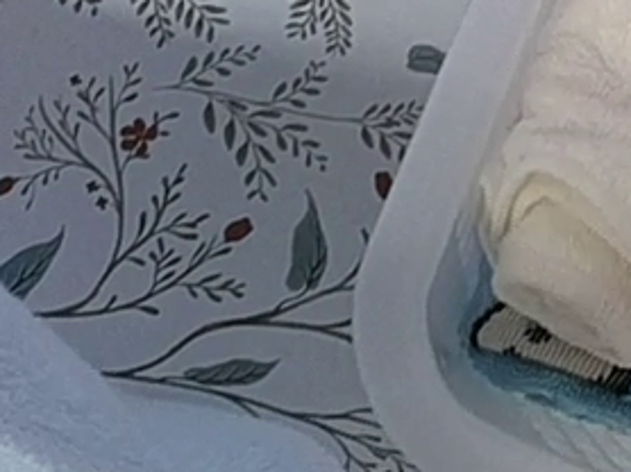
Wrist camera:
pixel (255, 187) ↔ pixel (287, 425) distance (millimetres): 78
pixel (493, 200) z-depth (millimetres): 154
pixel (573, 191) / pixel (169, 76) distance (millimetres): 161
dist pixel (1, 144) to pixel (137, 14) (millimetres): 67
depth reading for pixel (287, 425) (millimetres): 241
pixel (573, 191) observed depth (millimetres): 147
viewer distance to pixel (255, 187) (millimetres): 255
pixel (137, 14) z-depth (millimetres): 267
